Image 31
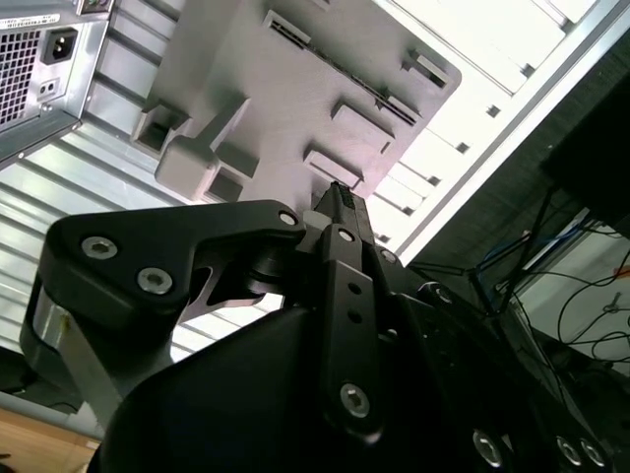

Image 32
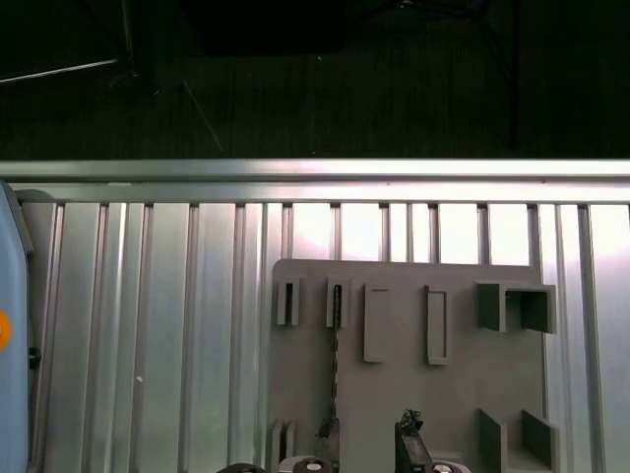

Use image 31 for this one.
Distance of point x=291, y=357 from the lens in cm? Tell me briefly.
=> I'd say 7.5 cm.
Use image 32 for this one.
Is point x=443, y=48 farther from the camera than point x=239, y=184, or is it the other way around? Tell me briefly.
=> Farther: point x=443, y=48
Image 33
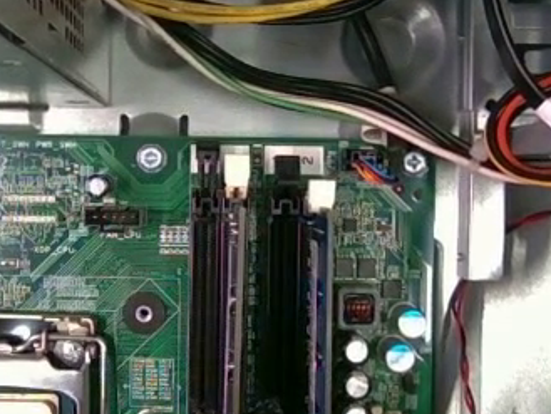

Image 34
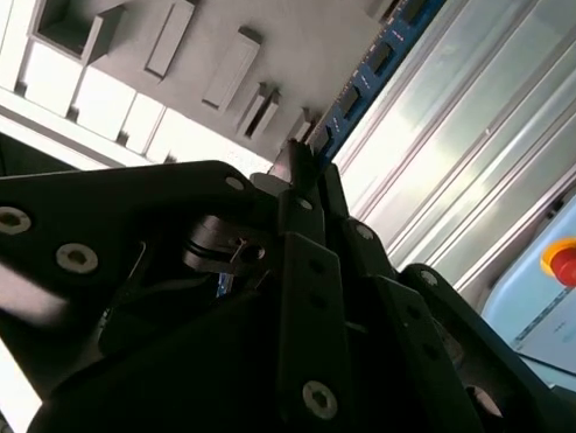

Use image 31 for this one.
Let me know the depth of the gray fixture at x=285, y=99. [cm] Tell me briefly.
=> The depth is 33.2 cm.
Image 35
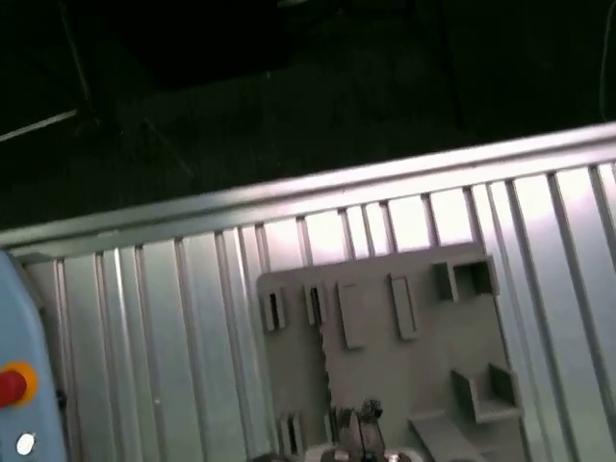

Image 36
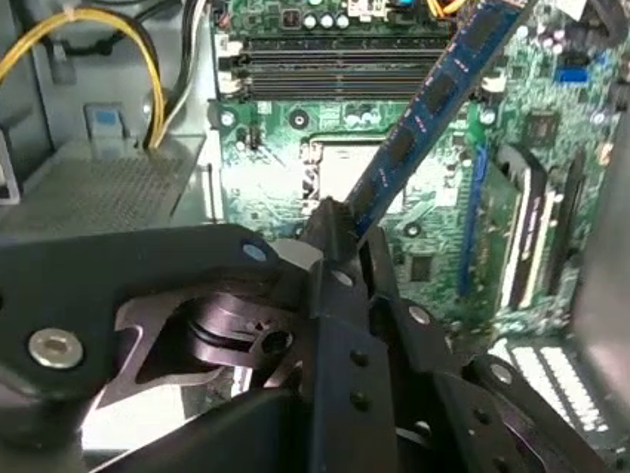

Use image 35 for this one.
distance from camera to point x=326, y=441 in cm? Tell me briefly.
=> 32.9 cm.
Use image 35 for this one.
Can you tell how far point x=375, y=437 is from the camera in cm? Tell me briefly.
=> Looks like 14.1 cm.
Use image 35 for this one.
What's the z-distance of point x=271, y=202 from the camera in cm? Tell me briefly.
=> Around 36.4 cm.
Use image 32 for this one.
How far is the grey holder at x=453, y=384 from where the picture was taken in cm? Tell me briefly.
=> It's about 29.6 cm away.
